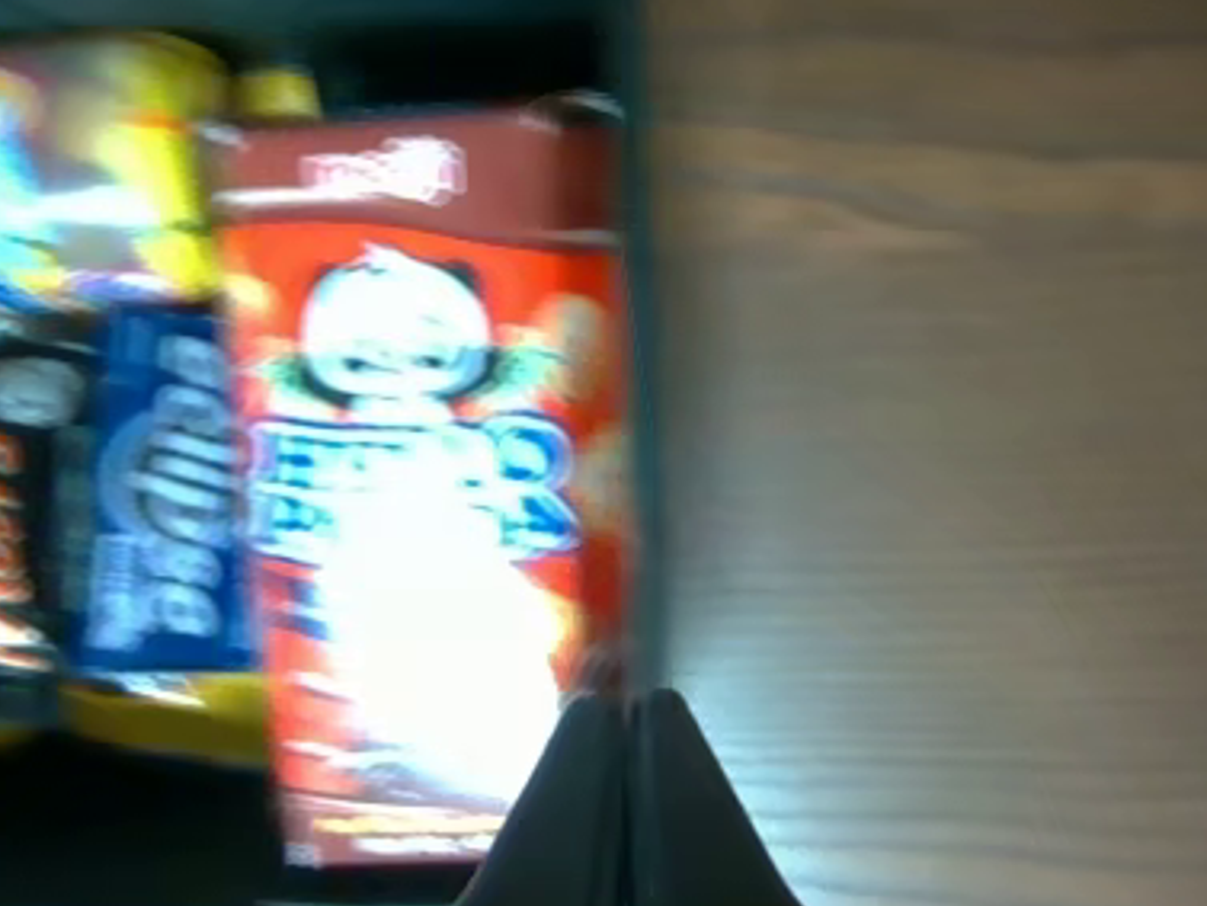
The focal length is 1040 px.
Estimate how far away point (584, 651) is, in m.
0.195
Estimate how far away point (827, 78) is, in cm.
25.6
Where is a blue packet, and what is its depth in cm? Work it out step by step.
Position in the image: (161, 609)
Opposite edges: (163, 312), (163, 670)
Size in the image = 670 - 312 = 358 px
True size: about 7.5 cm
Distance = focal length * true size / size in the image = 1040 * 7.5 / 358 = 21.8 cm
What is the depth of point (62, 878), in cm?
21.2
